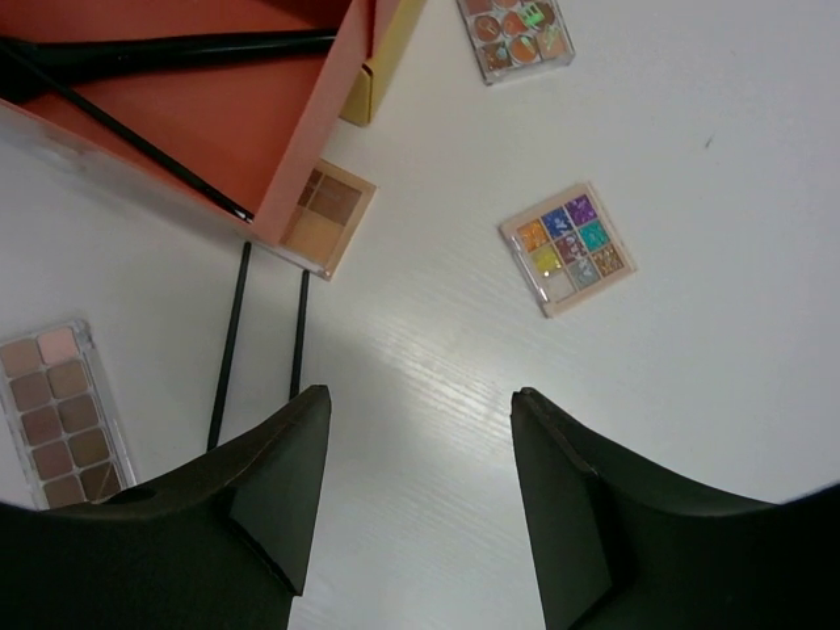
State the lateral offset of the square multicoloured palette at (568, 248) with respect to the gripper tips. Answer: 9.8 cm to the right.
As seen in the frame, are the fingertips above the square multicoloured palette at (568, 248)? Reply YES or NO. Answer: NO.
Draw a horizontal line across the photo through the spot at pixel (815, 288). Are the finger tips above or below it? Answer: Below.
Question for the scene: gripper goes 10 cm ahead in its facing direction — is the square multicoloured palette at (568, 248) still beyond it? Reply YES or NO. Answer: YES.
